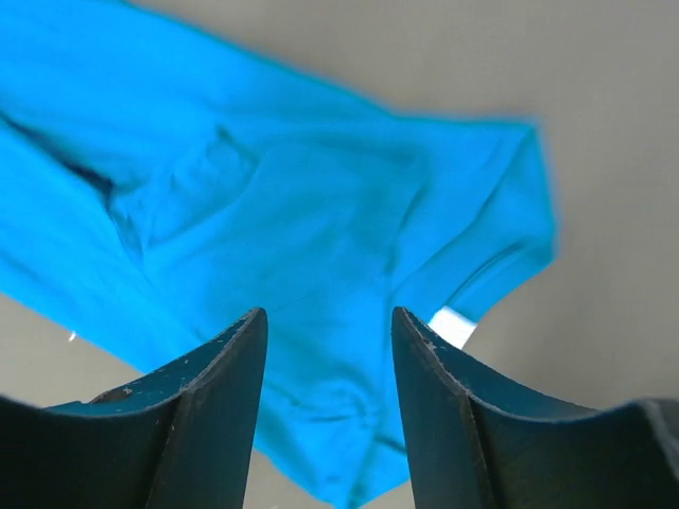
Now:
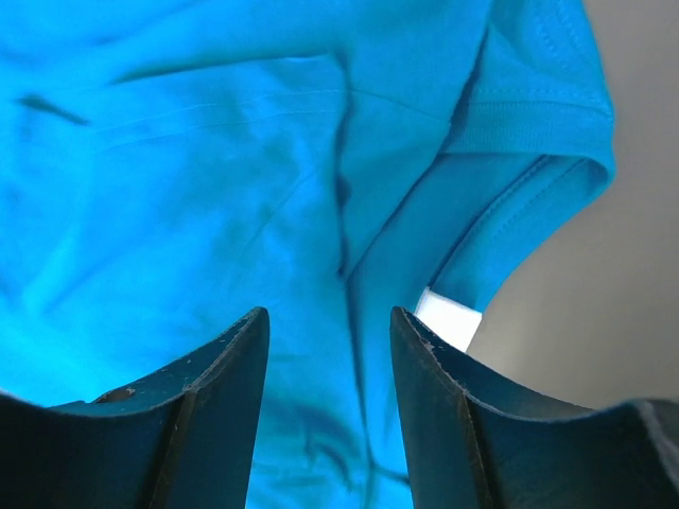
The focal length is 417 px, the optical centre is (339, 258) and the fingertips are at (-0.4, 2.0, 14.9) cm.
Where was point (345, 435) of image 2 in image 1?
[368, 385]
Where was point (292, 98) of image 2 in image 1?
[390, 172]
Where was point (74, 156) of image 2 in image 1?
[233, 175]
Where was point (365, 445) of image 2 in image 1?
[381, 395]
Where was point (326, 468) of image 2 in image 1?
[349, 409]
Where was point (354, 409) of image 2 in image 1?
[378, 369]
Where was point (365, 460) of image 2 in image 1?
[379, 406]
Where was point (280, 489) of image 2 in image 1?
[314, 423]
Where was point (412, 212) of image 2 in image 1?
[444, 257]
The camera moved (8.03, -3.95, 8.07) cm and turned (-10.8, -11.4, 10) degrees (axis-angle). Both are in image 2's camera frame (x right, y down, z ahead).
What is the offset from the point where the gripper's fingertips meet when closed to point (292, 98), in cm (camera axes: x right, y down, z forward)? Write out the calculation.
In image 1: (390, 172)
Lens distortion: small
With the camera's turn undone = (390, 172) rotated by (10.8, 11.4, -10) degrees = (458, 64)
Disparity in x = 458 - 292 = 166 px
Pixels from centre = 458 - 339 = 119 px
Depth = (focal length * move right - pixels from centre * move ahead) / disparity = (417 * 8.03 - 119 * 8.07) / 166 = (3348.51 - 960.33) / 166 = 2388.18 / 166 = 14.4 cm
Right of the camera = (x - centre x) * depth / focal length = (292 - 339) * 14.4 / 417 = -1.6 cm
Down from the camera = (y - centre y) * depth / focal length = (98 - 258) * 14.4 / 417 = -5.5 cm
From the fingertips = (right, down, depth) - fingertips = (-1.6, -5.5, 14.4) - (-0.4, 2.0, 14.9) = (-1.2, -7.5, -0.5) cm
Is that point where the fingertips would close? no
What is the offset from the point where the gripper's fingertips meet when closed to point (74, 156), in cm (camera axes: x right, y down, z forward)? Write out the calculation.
In image 1: (233, 175)
Lens distortion: small
With the camera's turn undone = (233, 175) rotated by (10.8, 11.4, -10) degrees = (295, 107)
Disparity in x = 295 - 74 = 221 px
Pixels from centre = 295 - 339 = -44 px
Depth = (focal length * move right - pixels from centre * move ahead) / disparity = (417 * 8.03 - (-44) * 8.07) / 221 = (3348.51 - (-355.08)) / 221 = 3703.59 / 221 = 16.8 cm
Right of the camera = (x - centre x) * depth / focal length = (74 - 339) * 16.8 / 417 = -10.7 cm
Down from the camera = (y - centre y) * depth / focal length = (156 - 258) * 16.8 / 417 = -4.1 cm
From the fingertips = (right, down, depth) - fingertips = (-10.7, -4.1, 16.8) - (-0.4, 2.0, 14.9) = (-10.3, -6.1, 1.9) cm
Is that point where the fingertips would close? no
